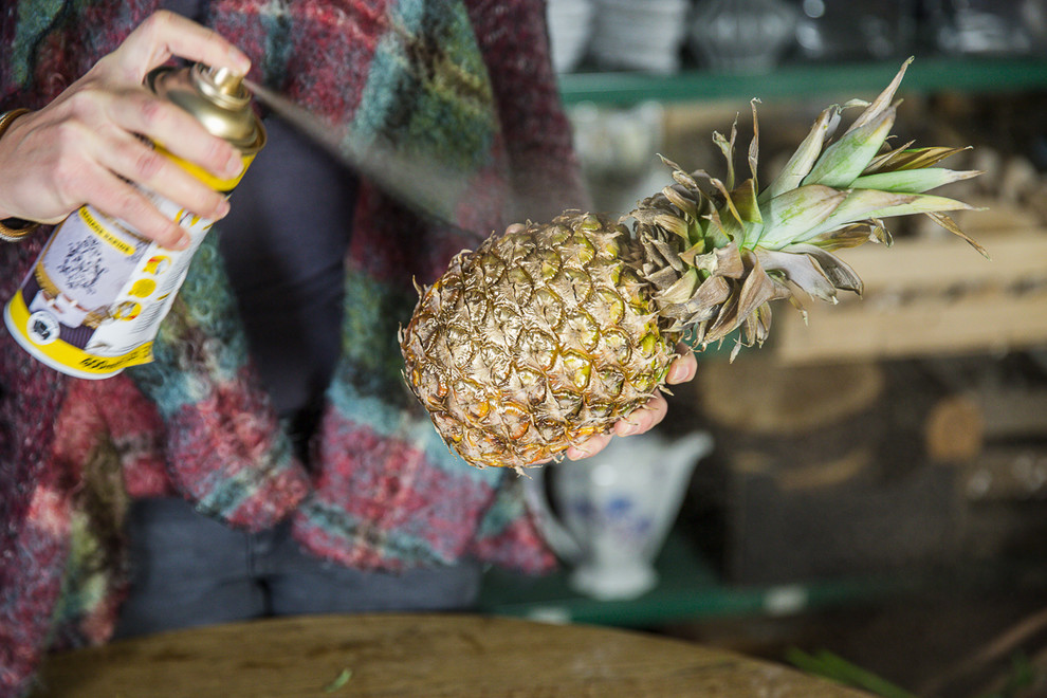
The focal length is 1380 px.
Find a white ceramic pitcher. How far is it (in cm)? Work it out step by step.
Location: (617, 510)
Edges: (570, 582), (699, 432)
Size in the image = sqrt((699 - 570)^2 + (582 - 432)^2) = 198 px
True size: about 17.5 cm
Distance from the camera = focal length * true size / size in the image = 1380 * 17.5 / 198 = 122.0 cm
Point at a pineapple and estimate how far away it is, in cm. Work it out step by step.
Location: (653, 288)
Edges: (420, 398), (957, 148)
Size in the image = sqrt((957 - 420)^2 + (398 - 148)^2) = 592 px
True size: about 29.5 cm
Distance from the camera = focal length * true size / size in the image = 1380 * 29.5 / 592 = 68.8 cm
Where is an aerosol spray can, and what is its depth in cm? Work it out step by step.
Location: (121, 264)
Edges: (51, 366), (241, 76)
Size in the image = sqrt((241 - 51)^2 + (366 - 76)^2) = 347 px
True size: about 15.9 cm
Distance from the camera = focal length * true size / size in the image = 1380 * 15.9 / 347 = 63.2 cm
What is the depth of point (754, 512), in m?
1.236
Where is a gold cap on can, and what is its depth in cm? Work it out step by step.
Location: (213, 102)
Edges: (158, 68), (264, 138)
Size in the image = sqrt((264 - 158)^2 + (138 - 68)^2) = 127 px
True size: about 5.5 cm
Distance from the camera = focal length * true size / size in the image = 1380 * 5.5 / 127 = 59.8 cm
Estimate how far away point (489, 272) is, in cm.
69.1
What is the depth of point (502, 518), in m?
0.948
